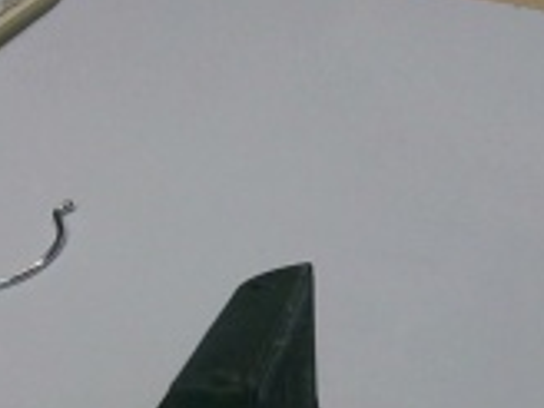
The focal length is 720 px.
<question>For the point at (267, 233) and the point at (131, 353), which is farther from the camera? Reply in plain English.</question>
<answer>Of the two, the point at (267, 233) and the point at (131, 353), the farther is the point at (267, 233).</answer>
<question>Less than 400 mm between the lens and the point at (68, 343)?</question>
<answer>Yes</answer>
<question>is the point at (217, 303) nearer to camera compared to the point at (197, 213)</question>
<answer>Yes</answer>
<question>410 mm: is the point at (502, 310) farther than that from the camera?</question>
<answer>No</answer>
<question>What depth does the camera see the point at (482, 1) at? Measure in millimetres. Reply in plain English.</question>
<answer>Judging by eye, the point at (482, 1) is 425 mm from the camera.</answer>
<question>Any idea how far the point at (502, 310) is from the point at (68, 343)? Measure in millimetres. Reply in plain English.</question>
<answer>The point at (68, 343) lies at a distance from the point at (502, 310) of about 138 mm.</answer>
